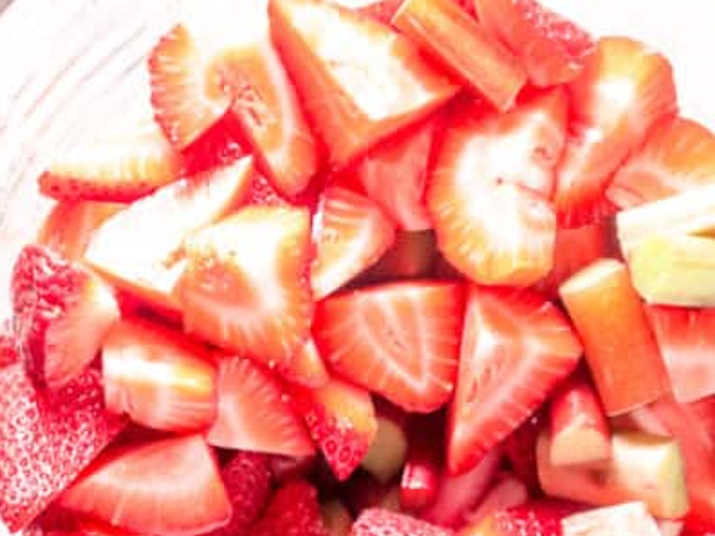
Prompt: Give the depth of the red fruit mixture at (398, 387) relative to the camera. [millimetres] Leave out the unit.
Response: 635

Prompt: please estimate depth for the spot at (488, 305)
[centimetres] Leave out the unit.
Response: 62.7

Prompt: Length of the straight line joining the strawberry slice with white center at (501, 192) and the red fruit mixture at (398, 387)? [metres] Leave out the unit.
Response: 0.045

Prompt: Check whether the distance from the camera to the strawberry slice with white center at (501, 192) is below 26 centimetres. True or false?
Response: False

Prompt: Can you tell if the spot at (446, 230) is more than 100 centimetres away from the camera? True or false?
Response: False

